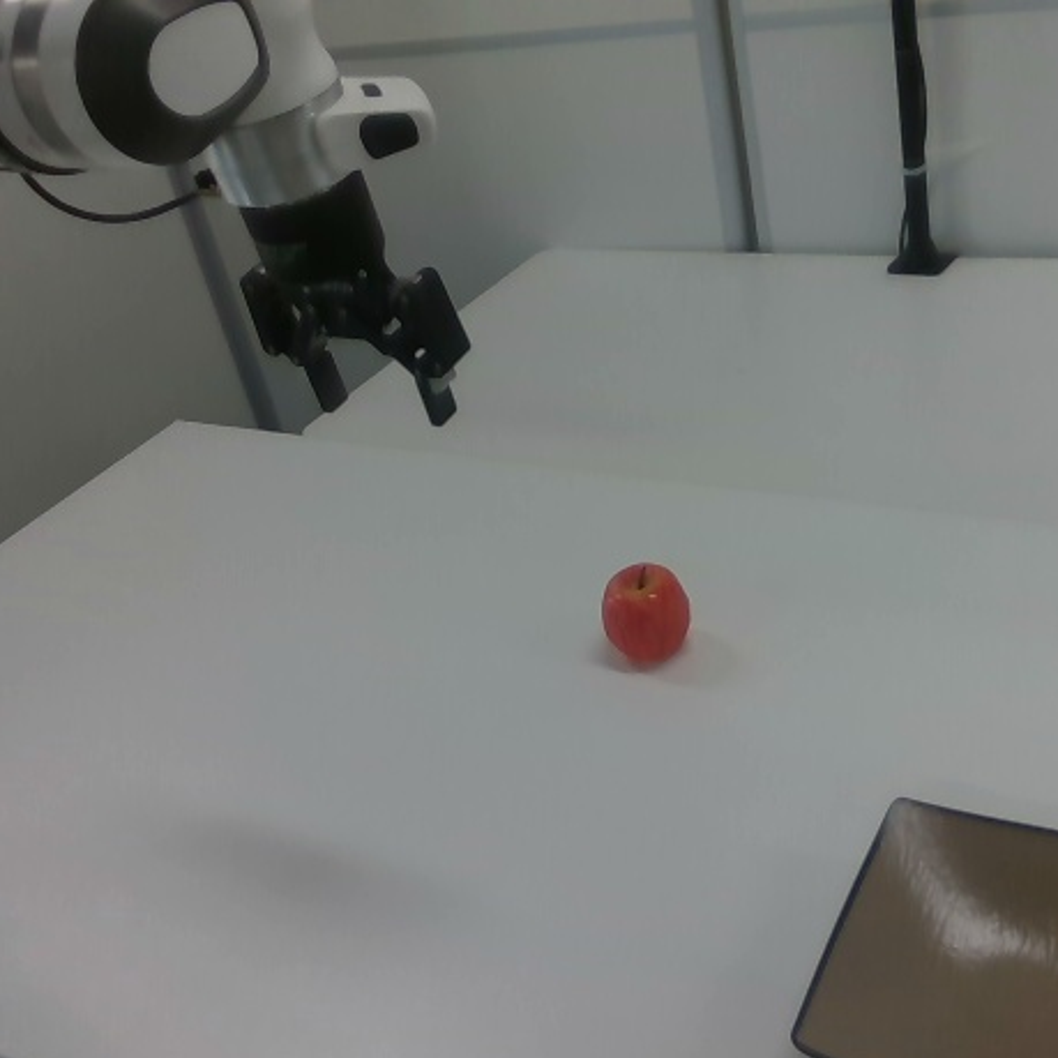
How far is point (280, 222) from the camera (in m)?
0.803
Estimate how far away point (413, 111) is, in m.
0.793
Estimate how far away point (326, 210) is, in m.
0.805
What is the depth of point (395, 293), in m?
0.844
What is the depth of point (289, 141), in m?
0.770
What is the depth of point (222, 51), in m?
0.694
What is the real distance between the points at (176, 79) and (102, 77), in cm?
3.4
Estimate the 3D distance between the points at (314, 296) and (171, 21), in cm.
22.5
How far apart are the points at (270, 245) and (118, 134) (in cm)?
15.0
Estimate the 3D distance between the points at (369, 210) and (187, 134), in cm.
15.4
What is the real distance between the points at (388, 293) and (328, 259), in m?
0.044
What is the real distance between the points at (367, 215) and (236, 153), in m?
0.087
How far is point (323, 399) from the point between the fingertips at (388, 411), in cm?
4.6
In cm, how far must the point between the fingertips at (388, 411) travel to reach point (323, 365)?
5.3
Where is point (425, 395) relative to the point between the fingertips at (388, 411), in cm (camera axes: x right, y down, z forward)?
3.1, -0.6, -4.4
